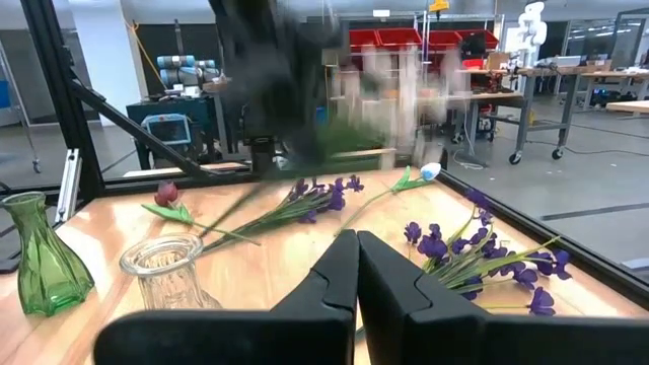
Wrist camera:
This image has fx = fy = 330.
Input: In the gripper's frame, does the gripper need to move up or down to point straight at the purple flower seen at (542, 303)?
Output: down
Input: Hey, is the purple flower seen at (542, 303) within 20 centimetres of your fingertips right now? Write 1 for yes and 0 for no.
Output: 0
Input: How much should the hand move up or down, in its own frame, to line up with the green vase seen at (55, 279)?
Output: 16.4 centimetres down
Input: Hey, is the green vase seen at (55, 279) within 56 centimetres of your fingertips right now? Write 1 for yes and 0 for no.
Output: 1
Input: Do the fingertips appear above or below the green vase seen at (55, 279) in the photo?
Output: above
